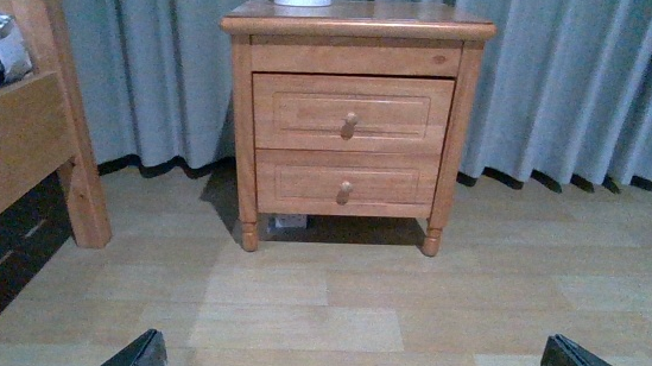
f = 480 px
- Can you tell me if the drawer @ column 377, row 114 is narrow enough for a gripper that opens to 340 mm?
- yes
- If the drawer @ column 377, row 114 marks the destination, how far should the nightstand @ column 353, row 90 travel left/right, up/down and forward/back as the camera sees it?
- right by 46 mm, down by 38 mm, forward by 20 mm
